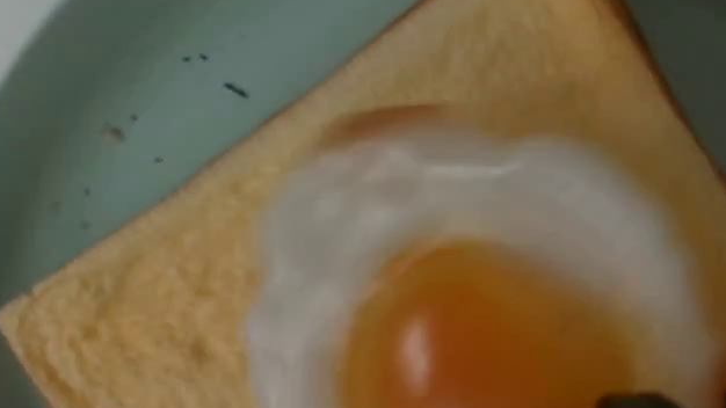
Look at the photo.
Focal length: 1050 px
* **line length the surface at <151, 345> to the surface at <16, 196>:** 0.042 metres
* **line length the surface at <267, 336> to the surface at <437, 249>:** 0.030 metres
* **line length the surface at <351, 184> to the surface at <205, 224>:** 0.030 metres
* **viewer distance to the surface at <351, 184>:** 0.148 metres
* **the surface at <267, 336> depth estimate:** 0.156 metres
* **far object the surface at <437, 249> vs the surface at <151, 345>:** the surface at <151, 345>
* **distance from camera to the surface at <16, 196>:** 0.189 metres
